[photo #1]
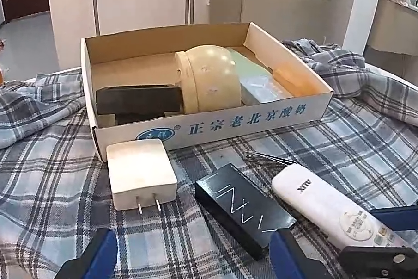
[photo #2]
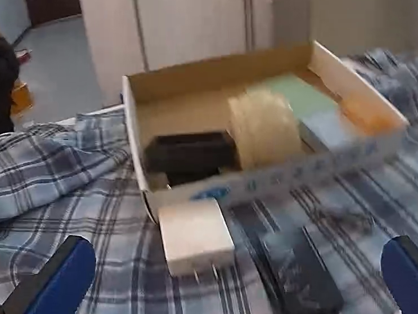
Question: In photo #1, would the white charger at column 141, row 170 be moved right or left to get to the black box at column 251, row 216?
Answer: right

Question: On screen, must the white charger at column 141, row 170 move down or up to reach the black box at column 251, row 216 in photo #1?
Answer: down

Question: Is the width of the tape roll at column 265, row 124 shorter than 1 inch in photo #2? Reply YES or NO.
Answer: NO

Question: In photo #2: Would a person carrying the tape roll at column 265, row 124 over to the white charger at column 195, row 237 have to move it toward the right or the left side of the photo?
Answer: left

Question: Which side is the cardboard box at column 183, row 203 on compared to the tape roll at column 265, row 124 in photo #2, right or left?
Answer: left

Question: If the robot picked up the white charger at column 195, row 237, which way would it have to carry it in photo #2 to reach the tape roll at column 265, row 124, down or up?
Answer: up

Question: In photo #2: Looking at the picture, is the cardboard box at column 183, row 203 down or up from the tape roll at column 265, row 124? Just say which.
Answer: down

